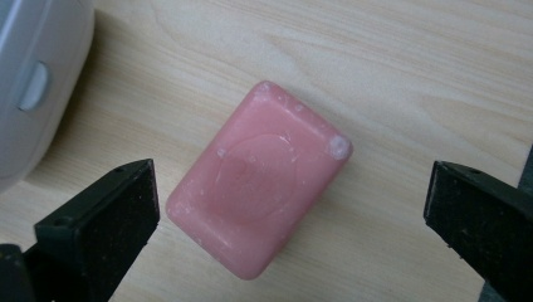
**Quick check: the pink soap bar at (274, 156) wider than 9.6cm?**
No

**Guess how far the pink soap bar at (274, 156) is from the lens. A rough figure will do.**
11cm

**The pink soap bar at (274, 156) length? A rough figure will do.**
7cm

